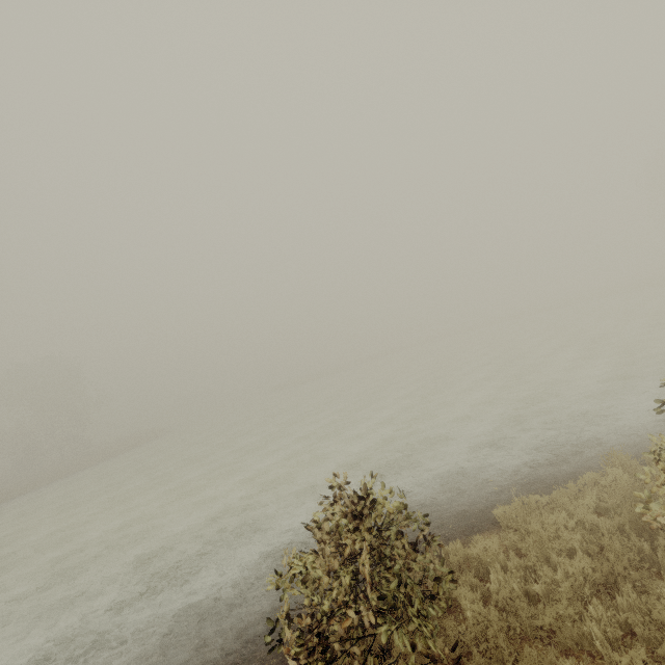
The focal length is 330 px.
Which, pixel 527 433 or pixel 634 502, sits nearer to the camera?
pixel 634 502

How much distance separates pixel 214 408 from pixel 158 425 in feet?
39.2

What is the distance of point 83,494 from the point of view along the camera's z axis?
23406 millimetres

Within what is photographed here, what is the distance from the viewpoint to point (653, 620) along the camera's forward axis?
413cm

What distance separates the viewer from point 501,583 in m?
5.03

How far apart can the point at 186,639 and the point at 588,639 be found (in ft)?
22.2

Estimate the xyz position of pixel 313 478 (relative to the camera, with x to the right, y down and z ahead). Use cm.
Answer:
(-76, 579, 1318)

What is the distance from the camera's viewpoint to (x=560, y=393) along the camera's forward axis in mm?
14227

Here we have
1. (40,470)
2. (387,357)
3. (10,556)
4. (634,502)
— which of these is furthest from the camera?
(387,357)

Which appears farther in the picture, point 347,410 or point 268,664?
point 347,410

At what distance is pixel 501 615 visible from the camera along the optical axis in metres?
4.87

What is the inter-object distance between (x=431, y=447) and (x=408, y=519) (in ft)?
28.7

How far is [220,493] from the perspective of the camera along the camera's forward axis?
15.0 metres

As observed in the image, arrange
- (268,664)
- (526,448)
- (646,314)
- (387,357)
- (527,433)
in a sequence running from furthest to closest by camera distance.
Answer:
(387,357) > (646,314) > (527,433) > (526,448) > (268,664)

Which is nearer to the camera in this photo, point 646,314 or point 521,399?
point 521,399

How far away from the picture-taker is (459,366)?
30.6m

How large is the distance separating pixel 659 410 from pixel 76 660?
1147 centimetres

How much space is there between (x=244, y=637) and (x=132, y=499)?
16086mm

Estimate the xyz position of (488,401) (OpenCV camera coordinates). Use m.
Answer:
(7.68, 3.39, 16.33)
